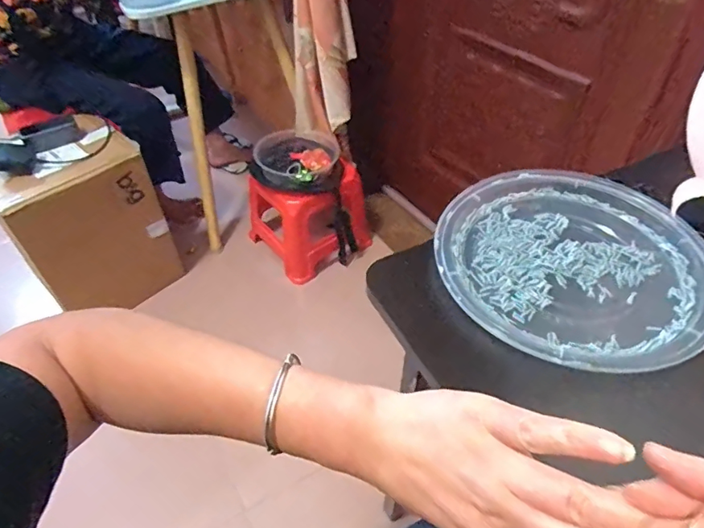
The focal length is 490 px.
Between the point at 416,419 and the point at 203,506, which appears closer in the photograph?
the point at 416,419

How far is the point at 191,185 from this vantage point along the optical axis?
1.685 metres

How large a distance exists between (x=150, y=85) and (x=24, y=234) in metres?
0.844

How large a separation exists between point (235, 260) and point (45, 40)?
101.3cm

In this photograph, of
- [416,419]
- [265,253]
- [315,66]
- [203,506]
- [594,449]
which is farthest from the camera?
[265,253]

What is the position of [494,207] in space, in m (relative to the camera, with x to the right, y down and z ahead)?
(0.149, -0.060, 0.525)

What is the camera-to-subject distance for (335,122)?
1.412m

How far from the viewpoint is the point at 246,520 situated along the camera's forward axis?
1060 millimetres

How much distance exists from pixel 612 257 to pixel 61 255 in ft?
4.636

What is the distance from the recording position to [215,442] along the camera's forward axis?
112.5 centimetres

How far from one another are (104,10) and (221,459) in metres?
1.527

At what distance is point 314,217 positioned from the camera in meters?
1.378

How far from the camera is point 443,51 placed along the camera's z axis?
4.768ft

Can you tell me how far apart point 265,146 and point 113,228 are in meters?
0.510

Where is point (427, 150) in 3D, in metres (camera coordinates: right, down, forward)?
(0.247, -0.377, 1.630)

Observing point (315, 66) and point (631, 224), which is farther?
point (315, 66)

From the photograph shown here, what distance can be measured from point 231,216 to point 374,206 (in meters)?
0.516

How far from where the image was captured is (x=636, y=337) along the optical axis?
413mm

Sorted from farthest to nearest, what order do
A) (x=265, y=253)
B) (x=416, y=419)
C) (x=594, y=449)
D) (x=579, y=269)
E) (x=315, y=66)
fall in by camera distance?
(x=265, y=253)
(x=315, y=66)
(x=579, y=269)
(x=416, y=419)
(x=594, y=449)

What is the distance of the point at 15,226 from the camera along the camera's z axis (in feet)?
4.154

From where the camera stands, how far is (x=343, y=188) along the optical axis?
138.1 cm

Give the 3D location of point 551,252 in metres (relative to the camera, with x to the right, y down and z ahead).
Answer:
(0.189, -0.011, 0.478)

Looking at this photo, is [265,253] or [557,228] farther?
[265,253]
